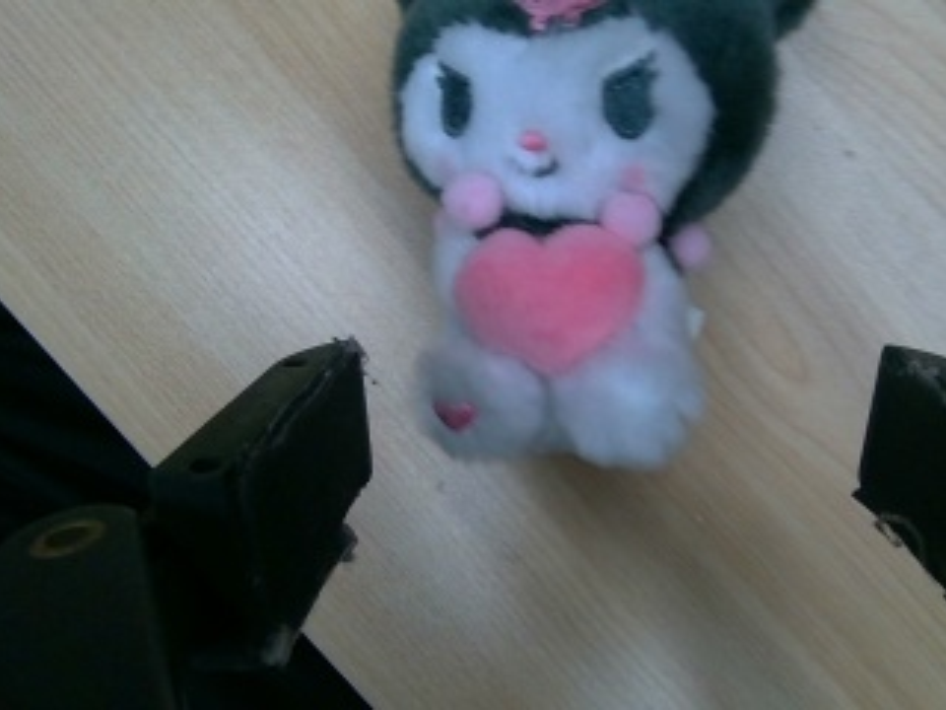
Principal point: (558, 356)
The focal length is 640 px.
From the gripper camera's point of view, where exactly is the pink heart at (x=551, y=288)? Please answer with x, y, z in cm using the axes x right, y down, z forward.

-0.1, -1.1, 10.2

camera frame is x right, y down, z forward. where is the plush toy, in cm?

0.5, -4.1, 10.6

